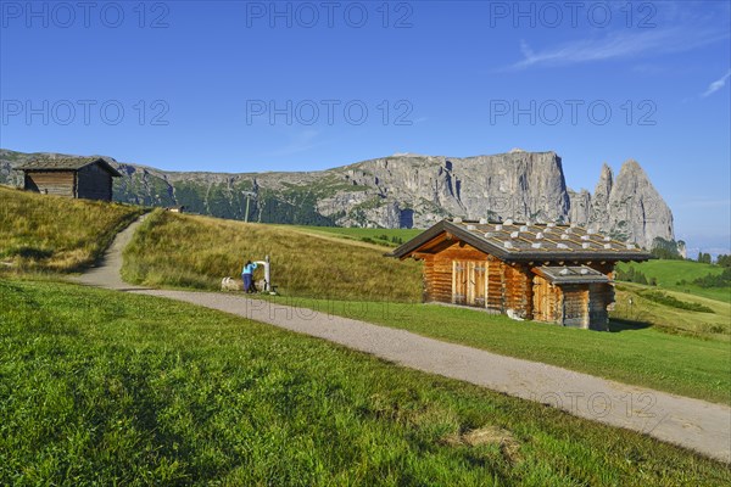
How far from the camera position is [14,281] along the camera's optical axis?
17.2 meters

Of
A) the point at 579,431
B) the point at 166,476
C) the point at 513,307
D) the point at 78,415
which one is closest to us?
the point at 166,476

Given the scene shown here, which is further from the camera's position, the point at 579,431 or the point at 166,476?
the point at 579,431

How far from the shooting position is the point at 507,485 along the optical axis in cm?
417

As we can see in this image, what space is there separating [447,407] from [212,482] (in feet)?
10.8

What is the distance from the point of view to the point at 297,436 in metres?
4.87

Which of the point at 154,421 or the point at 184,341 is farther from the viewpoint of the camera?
the point at 184,341

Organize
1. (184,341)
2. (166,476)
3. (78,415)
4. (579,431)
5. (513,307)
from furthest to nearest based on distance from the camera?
1. (513,307)
2. (184,341)
3. (579,431)
4. (78,415)
5. (166,476)

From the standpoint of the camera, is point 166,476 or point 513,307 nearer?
point 166,476

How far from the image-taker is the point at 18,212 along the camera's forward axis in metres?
40.1

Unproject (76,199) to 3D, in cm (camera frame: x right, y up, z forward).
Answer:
(-3050, 469, 5241)

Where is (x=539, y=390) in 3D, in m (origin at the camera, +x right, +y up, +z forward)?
(3.38, -2.86, 9.69)

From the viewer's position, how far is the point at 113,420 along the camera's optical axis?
4.71 m

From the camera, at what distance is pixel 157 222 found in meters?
48.8

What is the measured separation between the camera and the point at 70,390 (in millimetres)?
5348

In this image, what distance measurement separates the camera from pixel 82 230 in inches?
1540

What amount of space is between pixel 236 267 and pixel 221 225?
18.5m

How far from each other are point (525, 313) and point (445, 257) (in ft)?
18.9

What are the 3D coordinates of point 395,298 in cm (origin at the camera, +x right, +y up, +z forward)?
(206, -382, 3425)

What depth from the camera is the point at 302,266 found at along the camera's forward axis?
42.3 metres

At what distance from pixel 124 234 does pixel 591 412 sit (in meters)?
42.0

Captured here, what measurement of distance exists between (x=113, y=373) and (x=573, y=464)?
5.36 metres

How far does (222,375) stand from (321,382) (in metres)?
1.32
